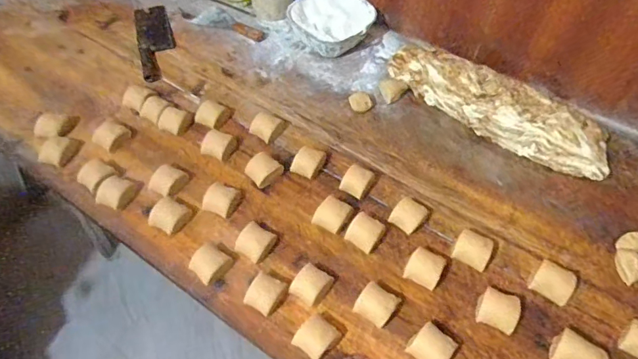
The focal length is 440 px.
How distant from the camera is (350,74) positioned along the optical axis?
1003 mm

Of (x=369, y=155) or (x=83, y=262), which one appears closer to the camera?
(x=369, y=155)

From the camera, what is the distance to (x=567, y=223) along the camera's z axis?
31.93 inches

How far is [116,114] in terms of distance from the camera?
86.9 cm

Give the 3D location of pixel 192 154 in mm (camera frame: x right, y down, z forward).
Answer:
(-248, -50, 838)

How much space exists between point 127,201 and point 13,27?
1.951 ft

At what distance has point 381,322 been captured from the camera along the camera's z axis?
69.2 centimetres

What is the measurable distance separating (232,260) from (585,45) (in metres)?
0.817

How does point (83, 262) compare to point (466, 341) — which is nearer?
point (466, 341)

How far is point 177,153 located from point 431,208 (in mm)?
496

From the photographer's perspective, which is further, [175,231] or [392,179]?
[392,179]

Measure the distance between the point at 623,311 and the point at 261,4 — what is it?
0.947m

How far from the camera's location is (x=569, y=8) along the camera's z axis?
33.97 inches

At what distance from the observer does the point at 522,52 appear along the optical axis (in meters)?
0.978

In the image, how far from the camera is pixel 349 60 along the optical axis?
1.026 meters

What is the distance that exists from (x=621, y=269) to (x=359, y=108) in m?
0.541

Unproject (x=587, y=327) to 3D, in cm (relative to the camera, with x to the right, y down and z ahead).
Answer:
(41.1, 22.6, 70.7)

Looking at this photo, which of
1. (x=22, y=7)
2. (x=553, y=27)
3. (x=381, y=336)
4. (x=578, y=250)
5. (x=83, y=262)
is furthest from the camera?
(x=83, y=262)

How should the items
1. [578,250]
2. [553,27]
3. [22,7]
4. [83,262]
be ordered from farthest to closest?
[83,262] → [22,7] → [553,27] → [578,250]

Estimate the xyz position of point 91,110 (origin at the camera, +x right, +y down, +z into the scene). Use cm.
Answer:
(-47.2, -14.2, 87.1)

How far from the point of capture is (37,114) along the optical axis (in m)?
0.855

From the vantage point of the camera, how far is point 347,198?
2.710 ft

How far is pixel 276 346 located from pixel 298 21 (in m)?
0.702
